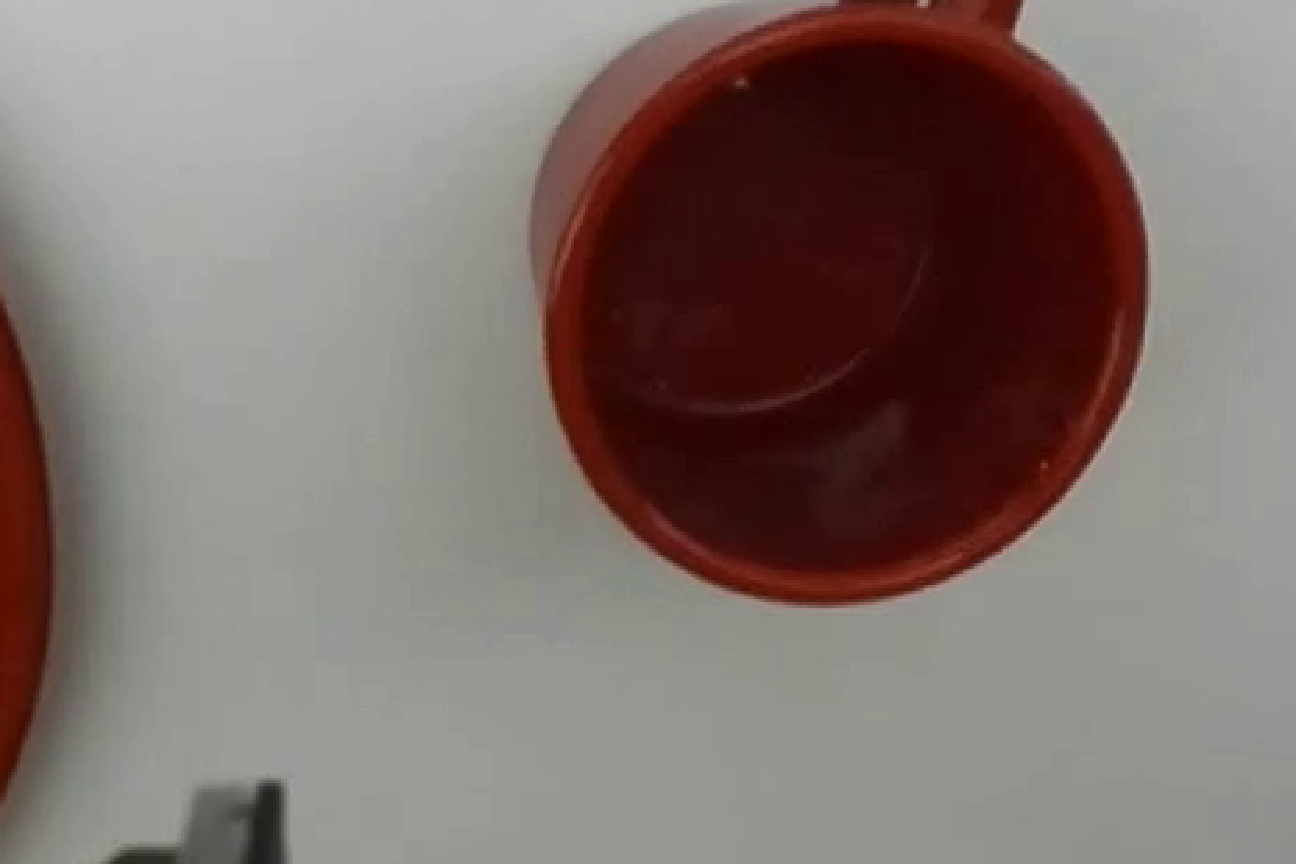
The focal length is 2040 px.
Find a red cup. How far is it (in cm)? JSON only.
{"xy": [840, 210], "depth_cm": 37.5}
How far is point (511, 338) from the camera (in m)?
0.392
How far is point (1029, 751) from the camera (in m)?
0.432
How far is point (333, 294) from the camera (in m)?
0.386
